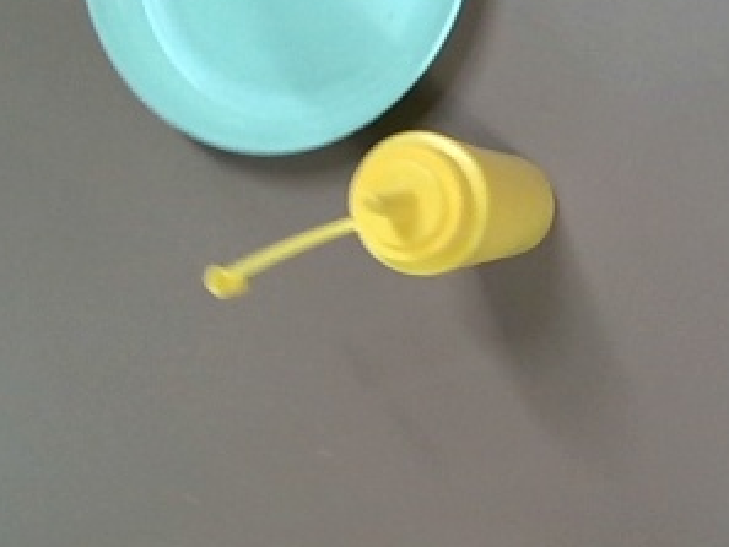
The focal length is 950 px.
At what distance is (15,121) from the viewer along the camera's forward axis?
1.796ft

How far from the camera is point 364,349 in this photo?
0.478 meters

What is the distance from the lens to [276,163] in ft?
1.608

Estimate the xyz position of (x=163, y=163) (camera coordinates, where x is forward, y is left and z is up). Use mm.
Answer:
(515, 101, 56)

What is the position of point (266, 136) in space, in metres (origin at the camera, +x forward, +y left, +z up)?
(0.467, 0.044, 0.065)

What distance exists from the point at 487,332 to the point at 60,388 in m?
0.245

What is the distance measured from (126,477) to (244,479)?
0.233 ft

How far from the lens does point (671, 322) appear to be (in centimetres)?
41.7

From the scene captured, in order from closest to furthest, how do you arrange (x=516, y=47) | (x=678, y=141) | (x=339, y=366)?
1. (x=678, y=141)
2. (x=516, y=47)
3. (x=339, y=366)

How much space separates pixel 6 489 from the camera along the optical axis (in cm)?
56.8

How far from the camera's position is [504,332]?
44.9 centimetres

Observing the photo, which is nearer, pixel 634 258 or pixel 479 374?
pixel 634 258

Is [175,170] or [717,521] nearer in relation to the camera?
[717,521]

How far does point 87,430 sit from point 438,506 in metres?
0.202

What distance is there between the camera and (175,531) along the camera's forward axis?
1.733ft

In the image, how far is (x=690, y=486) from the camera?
16.47 inches

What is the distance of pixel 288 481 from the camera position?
1.640 ft

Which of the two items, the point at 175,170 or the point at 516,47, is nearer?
the point at 516,47

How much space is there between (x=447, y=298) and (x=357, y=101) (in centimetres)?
10.1

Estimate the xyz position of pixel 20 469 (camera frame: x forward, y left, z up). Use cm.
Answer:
(56.3, 18.9, -11.1)

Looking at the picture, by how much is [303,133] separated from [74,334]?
181mm

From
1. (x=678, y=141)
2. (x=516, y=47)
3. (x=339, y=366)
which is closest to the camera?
(x=678, y=141)

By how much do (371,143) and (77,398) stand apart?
0.219m
